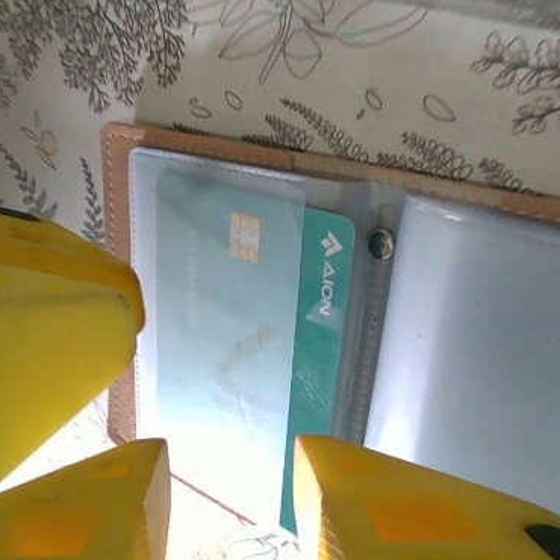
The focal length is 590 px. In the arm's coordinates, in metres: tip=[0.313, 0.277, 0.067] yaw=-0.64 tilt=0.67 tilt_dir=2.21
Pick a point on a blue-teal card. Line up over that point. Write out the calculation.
Blue-teal card: at (242, 317)
Where the gripper would land: (354, 361)
Offset right in the picture ≈ -0.027 m
Offset up in the picture ≈ 0.005 m
Picture right, in the arm's axes = (cos(yaw), sin(yaw)) = (cos(-0.64), sin(-0.64)) = (0.802, -0.597)
Picture up, in the arm's axes = (-sin(yaw), cos(yaw)) = (0.597, 0.802)
Move = offset right * picture right + offset up * picture up = -0.027 * (0.802, -0.597) + 0.005 * (0.597, 0.802) = (-0.019, 0.020) m
New position = tip + move = (0.313, 0.277) + (-0.019, 0.020) = (0.294, 0.297) m
Length of the move = sqrt((-0.019)^2 + 0.020^2) = 0.028 m
Lined up before moving (within 0.02 m)? 0.028 >= 0.02, so no
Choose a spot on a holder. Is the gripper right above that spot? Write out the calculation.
Holder: at (539, 347)
Where the gripper would land: (354, 361)
Offset right in the picture ≈ 0.034 m
Offset up in the picture ≈ 0.009 m
Picture right, in the arm's axes = (cos(yaw), sin(yaw)) = (cos(-0.64), sin(-0.64)) = (0.802, -0.597)
Picture up, in the arm's axes = (-sin(yaw), cos(yaw)) = (0.597, 0.802)
Move = offset right * picture right + offset up * picture up = 0.034 * (0.802, -0.597) + 0.009 * (0.597, 0.802) = (0.033, -0.013) m
New position = tip + move = (0.313, 0.277) + (0.033, -0.013) = (0.346, 0.264) m
Length of the move = sqrt(0.033^2 + (-0.013)^2) = 0.035 m
Lined up (within 0.02 m)? 0.035 >= 0.02, so no
